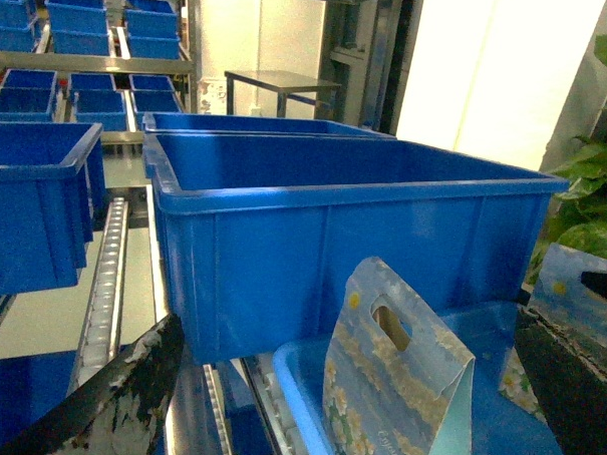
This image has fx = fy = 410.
camera to the spot at (317, 344) distance pls

About 15.6 inches.

how far away is the spot at (260, 357) from the camera in this shot

About 16.5 inches.

Guess how far the spot at (598, 206) is from the lens.

About 44.8 inches.

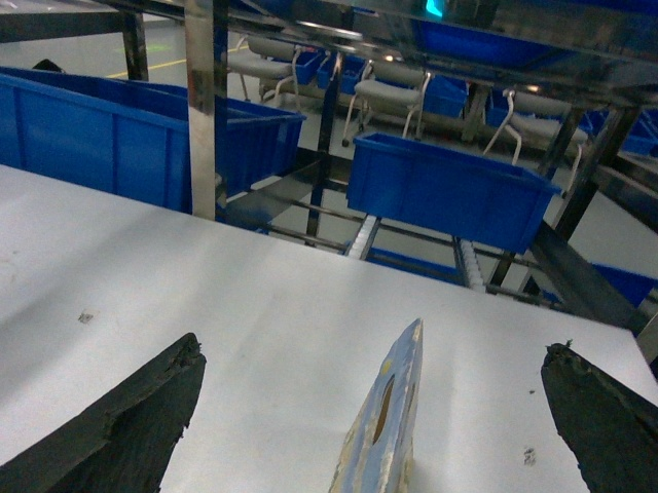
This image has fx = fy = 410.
camera to the spot at (43, 377) distance pls

About 14.6 inches.

how far away is the spot at (115, 456) from the camera in this shot

About 2.7 inches.

Guess how far the spot at (112, 197) is from the lens.

About 24.7 inches.

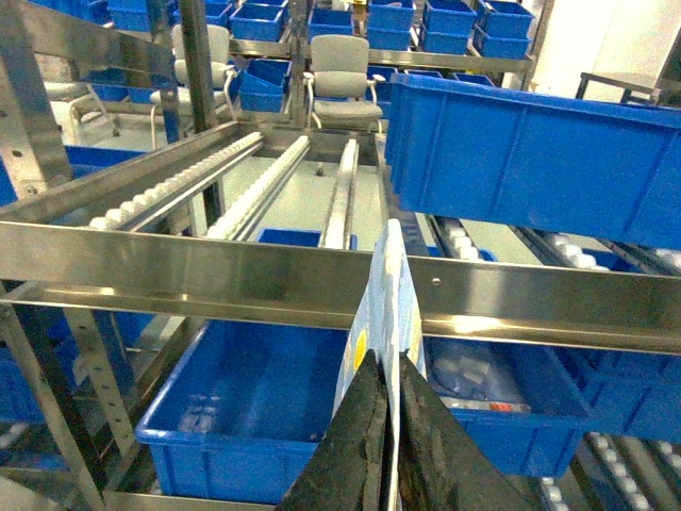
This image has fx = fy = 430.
camera to the spot at (64, 407) distance pls

About 30.0 inches.

how far away is the spot at (57, 163) from the camera in this shot

About 22.9 inches.

Guess how far the spot at (468, 151) is from the lens.

About 21.7 inches.

